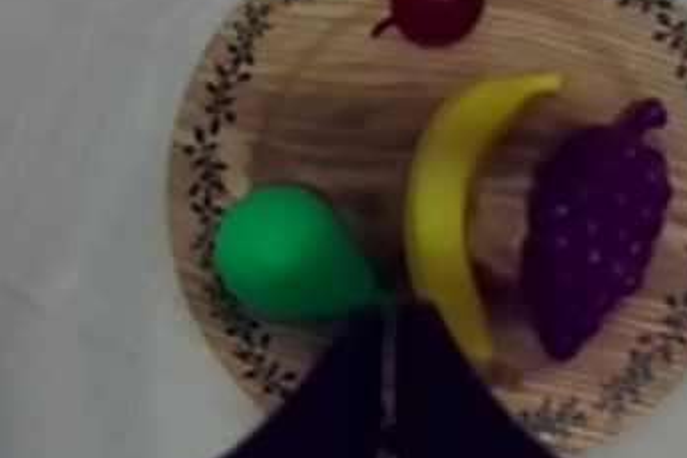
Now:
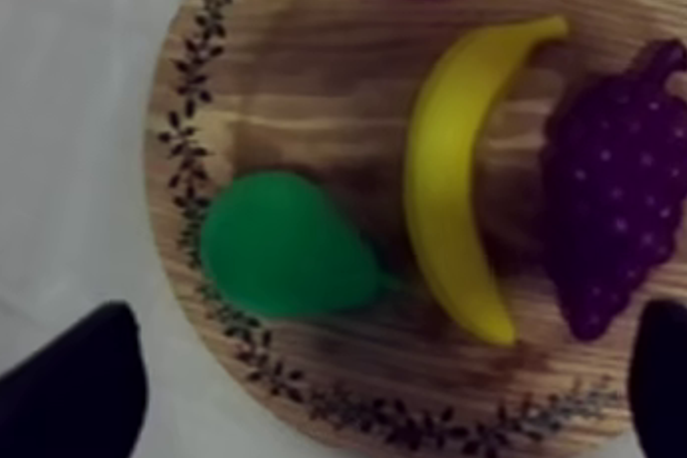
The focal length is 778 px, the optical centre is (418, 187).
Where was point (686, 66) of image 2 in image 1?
[662, 123]
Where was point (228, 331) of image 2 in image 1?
[229, 330]
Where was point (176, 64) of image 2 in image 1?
[206, 85]
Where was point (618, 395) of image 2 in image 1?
[583, 415]
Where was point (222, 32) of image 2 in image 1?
[250, 61]
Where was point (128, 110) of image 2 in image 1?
[156, 123]
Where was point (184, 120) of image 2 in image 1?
[208, 136]
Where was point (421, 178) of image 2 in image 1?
[420, 203]
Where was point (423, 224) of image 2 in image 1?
[418, 243]
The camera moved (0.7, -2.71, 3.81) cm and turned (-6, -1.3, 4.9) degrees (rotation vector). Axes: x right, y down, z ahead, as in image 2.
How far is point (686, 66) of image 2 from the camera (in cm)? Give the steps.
In image 1: (662, 123)
Lens distortion: too large to triangulate
Estimated depth: about 31.7 cm
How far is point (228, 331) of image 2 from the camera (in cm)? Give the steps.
In image 1: (229, 330)
Lens distortion: too large to triangulate
Estimated depth: about 35.7 cm
